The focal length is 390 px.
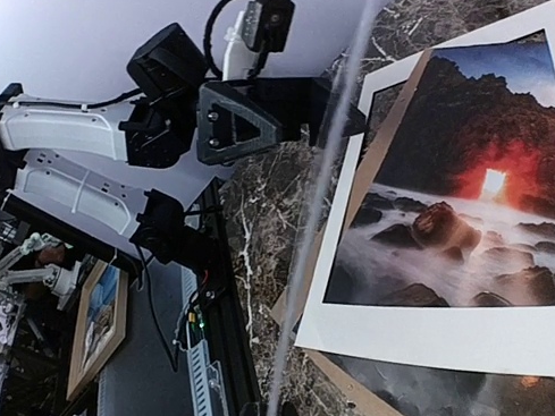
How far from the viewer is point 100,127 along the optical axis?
0.40 m

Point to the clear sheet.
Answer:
(329,186)

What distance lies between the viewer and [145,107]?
420mm

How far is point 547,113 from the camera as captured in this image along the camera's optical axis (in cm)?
29.3

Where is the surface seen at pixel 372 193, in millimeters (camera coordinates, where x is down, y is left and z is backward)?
(-17, -107, -429)

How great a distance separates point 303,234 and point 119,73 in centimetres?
44.7

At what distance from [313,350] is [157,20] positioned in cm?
57.8

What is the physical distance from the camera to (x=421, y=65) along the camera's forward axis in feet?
1.53

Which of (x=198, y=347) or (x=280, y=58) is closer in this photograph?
(x=198, y=347)

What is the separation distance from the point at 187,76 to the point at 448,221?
28.2 cm

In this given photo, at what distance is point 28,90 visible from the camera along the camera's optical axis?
0.60 m

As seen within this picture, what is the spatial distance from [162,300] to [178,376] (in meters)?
0.19

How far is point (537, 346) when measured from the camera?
0.22 m

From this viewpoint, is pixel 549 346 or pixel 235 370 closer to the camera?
pixel 549 346

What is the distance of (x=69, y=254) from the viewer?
51.96 inches

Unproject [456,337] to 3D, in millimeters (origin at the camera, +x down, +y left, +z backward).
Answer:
(100, -142, -272)

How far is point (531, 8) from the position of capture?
14.01 inches

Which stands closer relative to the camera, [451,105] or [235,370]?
[451,105]
